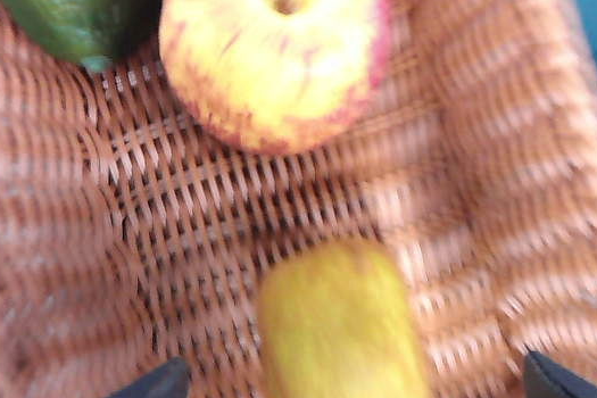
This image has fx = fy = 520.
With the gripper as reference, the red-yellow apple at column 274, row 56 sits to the left.
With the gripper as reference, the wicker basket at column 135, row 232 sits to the left.
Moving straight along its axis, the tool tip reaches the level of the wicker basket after 8.2 cm.
